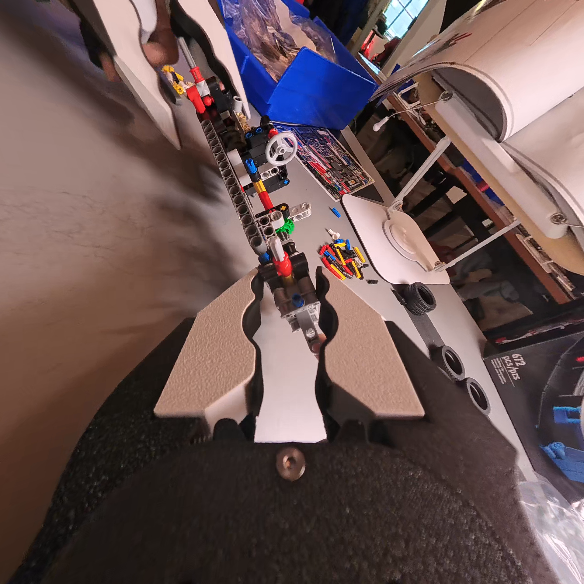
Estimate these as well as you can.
Prompt: Which is closer to where the photo was taken from, the spot at 454,214 or the spot at 22,308?
Response: the spot at 22,308

Prompt: Which is closer to where the photo was taken from, the spot at 72,105 or the spot at 270,278?
Response: the spot at 270,278

Prompt: Which is closer to where the photo was taken from, the spot at 154,263 or the spot at 64,289?
Response: the spot at 64,289

Prompt: Could you work out the distance between the spot at 396,236 and the spot at 154,263?
Response: ~360 mm

Prompt: please estimate depth for the spot at 396,236
Response: ~403 mm

